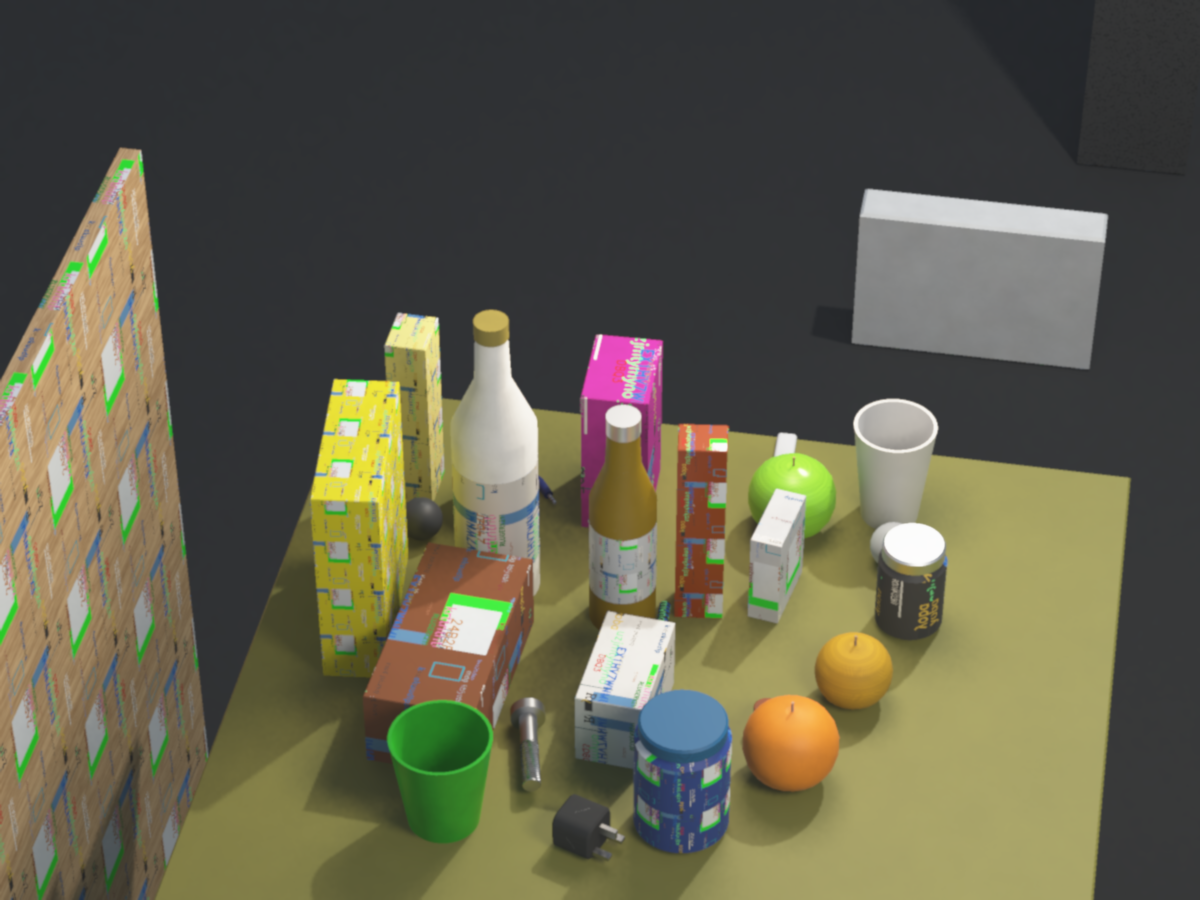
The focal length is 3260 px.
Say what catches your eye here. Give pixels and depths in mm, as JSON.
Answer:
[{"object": "cup", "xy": [441, 767], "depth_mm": 2750}, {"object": "box", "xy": [700, 520], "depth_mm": 2856}]

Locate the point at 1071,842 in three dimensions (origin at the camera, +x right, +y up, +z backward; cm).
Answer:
(39.4, -32.8, -272.2)

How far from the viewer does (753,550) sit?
2880 mm

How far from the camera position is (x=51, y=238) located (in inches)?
182.23

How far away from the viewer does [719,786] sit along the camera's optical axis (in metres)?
2.67

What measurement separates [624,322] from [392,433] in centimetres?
167.5

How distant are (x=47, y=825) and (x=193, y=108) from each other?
2056 millimetres

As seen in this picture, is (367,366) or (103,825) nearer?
(103,825)

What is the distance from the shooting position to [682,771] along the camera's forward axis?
2644 millimetres

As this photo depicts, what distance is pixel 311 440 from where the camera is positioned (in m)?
4.29

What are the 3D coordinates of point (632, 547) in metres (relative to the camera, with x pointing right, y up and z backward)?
(0.028, -0.085, -2.845)

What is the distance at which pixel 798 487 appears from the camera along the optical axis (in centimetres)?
296.3

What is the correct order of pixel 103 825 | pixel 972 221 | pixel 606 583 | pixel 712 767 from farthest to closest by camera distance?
pixel 972 221
pixel 103 825
pixel 606 583
pixel 712 767

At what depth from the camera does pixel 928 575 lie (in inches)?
112.57

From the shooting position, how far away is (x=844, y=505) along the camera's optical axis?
3049 mm

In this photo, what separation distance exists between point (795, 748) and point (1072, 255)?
67.09 inches

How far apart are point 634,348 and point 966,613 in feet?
1.26
